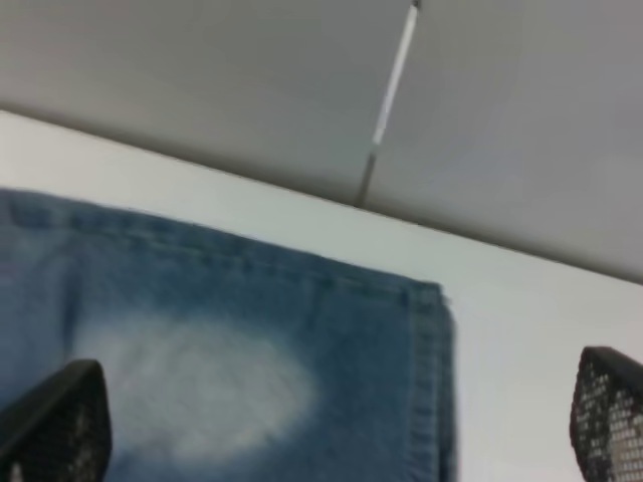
Operator: How far is the hem @ column 427, row 382 from me, looking through this camera (m)? If something is missing from the image, reply none.
Robot: 0.438
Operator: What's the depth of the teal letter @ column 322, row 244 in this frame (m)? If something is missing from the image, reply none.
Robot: none
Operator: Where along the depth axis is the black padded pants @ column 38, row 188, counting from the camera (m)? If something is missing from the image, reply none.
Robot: none
